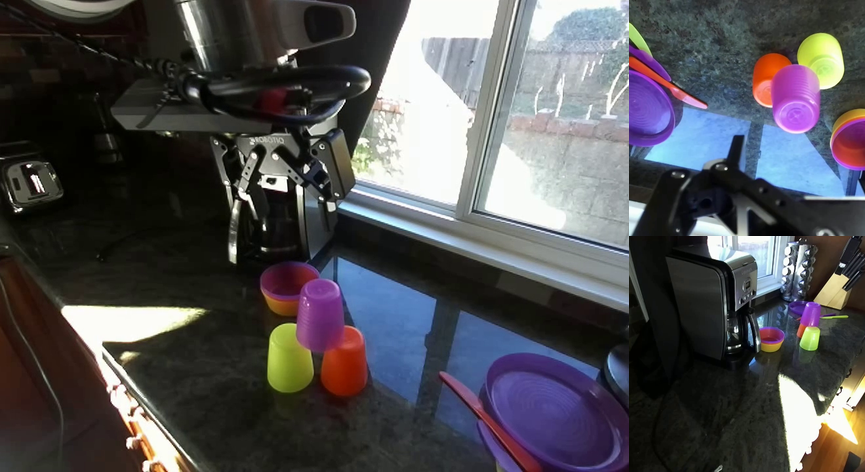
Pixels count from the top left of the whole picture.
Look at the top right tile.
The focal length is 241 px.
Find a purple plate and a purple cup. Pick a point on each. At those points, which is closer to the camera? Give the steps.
Purple plate: pixel (630, 106), depth ≈ 51.4 cm
Purple cup: pixel (795, 95), depth ≈ 28.7 cm
Compare the depths: 28.7 < 51.4
Closer: purple cup
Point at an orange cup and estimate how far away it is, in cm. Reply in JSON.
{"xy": [765, 75], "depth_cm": 37.3}
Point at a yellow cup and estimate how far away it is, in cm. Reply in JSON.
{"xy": [819, 53], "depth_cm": 35.0}
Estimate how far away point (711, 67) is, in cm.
45.5
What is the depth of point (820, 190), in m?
0.608
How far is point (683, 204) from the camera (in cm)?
9.4
